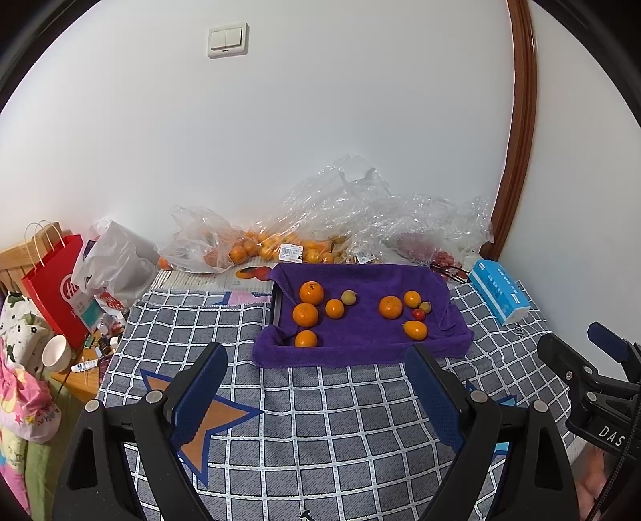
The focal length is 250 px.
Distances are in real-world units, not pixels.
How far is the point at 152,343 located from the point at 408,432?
411 millimetres

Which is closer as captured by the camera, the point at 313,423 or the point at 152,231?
the point at 313,423

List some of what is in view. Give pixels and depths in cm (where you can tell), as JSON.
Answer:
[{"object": "purple towel", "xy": [360, 341]}, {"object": "red paper bag", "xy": [56, 281]}, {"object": "blue tissue pack", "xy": [498, 297], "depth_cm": 41.1}, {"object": "small red fruit", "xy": [418, 315], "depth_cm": 40.8}]

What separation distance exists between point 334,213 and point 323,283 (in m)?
0.163

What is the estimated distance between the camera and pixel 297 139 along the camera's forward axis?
0.482 m

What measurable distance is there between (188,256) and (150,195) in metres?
0.251

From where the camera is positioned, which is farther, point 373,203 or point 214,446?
point 373,203

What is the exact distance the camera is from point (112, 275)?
17.27 inches

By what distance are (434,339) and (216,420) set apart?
14.06 inches

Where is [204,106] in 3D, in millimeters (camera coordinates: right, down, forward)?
(-244, -376, 403)

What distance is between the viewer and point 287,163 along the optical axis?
0.513 m

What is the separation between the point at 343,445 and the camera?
0.807ft

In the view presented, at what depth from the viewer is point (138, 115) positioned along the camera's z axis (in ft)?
1.218

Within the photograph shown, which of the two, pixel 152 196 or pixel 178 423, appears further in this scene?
pixel 152 196

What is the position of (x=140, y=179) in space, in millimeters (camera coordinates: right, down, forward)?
(-447, -252, 472)

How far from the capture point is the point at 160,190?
50.3cm

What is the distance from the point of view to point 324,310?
1.410 ft

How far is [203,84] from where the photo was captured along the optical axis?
36.9 centimetres
